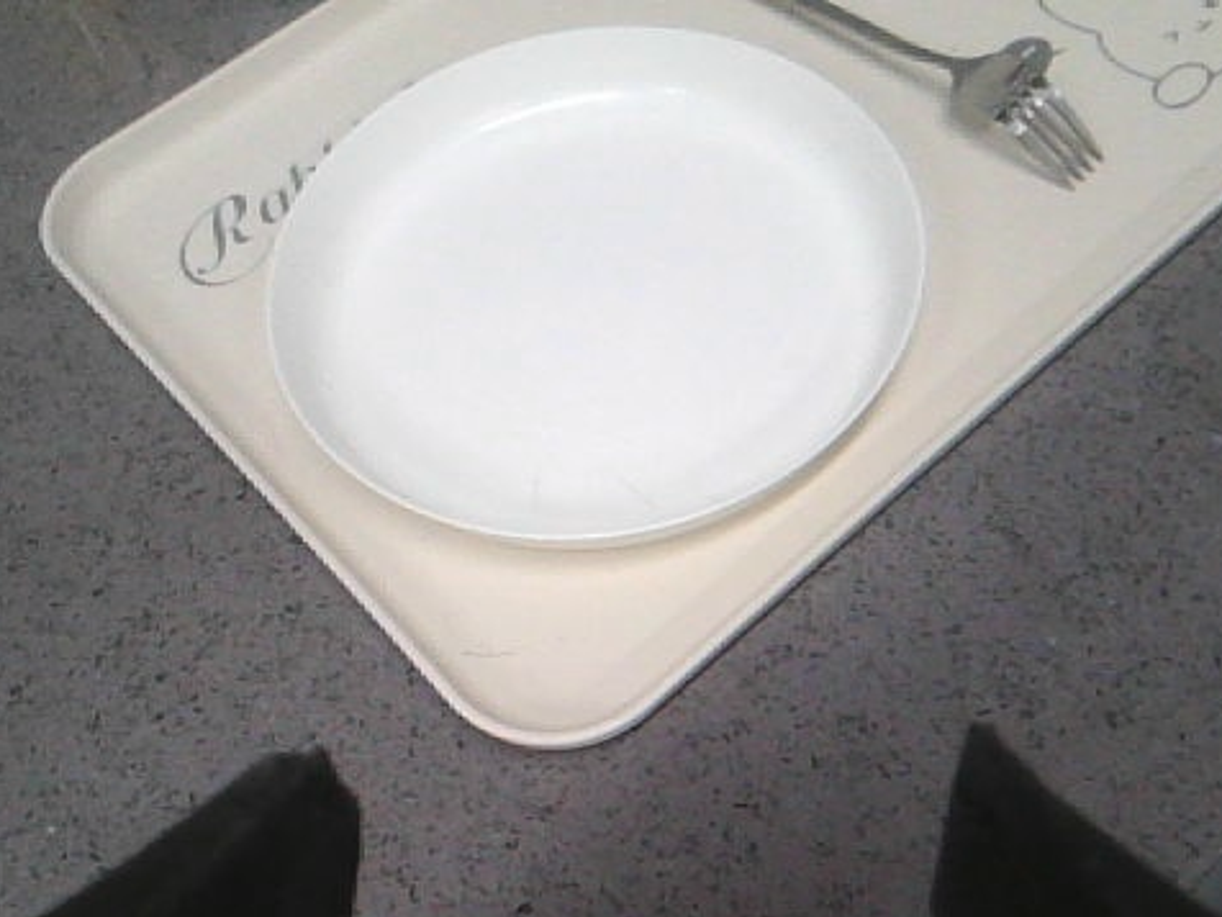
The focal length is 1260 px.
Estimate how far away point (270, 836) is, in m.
0.10
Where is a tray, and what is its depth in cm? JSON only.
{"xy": [555, 648], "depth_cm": 31.6}
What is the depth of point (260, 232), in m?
0.40
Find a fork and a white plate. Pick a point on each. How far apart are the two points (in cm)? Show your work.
Fork: pixel (999, 88), depth ≈ 37.7 cm
White plate: pixel (596, 283), depth ≈ 36.9 cm
Gap across the image ≈ 13.4 cm
Depth gap = 37.7 - 36.9 = 0.8 cm
Total distance = √(gap across the image² + depth gap²) = √(13.4² + 0.8²) = 13.4 cm
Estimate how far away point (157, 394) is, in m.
0.37
